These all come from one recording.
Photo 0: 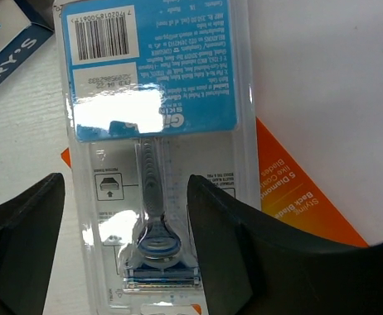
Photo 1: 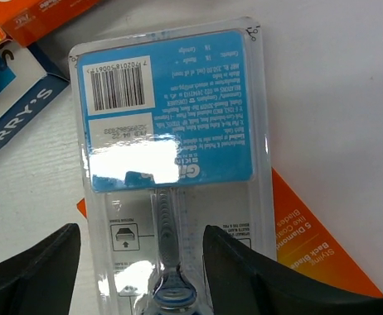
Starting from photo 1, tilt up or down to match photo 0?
Down

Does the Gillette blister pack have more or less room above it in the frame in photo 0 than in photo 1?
Less

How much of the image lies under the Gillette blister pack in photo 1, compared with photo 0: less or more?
Less

